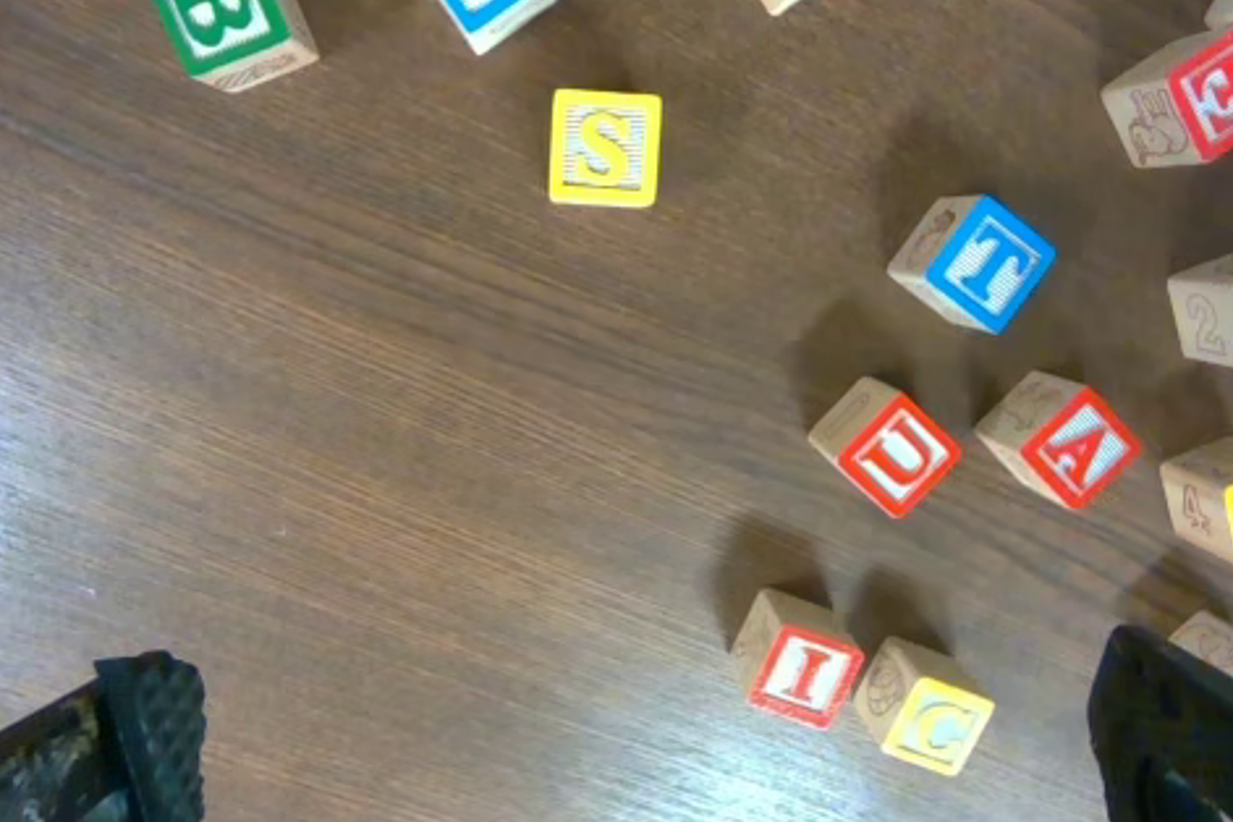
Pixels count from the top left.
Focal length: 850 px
- Please work out how wide the red-lettered cube near (886, 443) is. (in cm)
- roughly 3.9 centimetres
- For a two-finger grasp, how wide is the yellow block near (606, 121) in cm?
- roughly 3.0 centimetres
